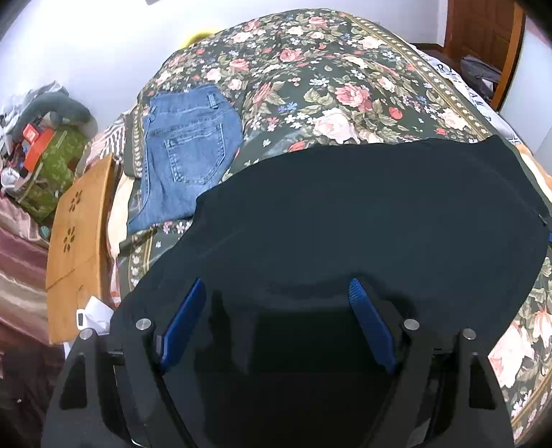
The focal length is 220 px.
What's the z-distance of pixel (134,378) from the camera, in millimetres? 42
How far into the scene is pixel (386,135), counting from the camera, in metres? 0.250
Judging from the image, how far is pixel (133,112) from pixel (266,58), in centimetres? 40.8
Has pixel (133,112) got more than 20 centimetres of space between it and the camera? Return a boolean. true
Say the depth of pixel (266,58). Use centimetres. 43.7
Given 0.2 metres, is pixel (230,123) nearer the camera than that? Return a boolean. false
